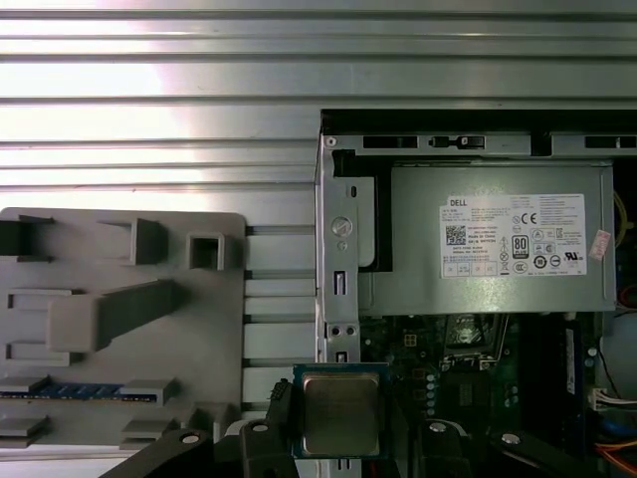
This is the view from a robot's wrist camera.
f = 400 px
- estimated width of the white label at pixel (531, 234): 42 mm.
- the white label at pixel (531, 234) size along longest axis: 77 mm.
- 3D dist the small red-white sticker at pixel (602, 238) to the white label at pixel (531, 234): 38 mm.
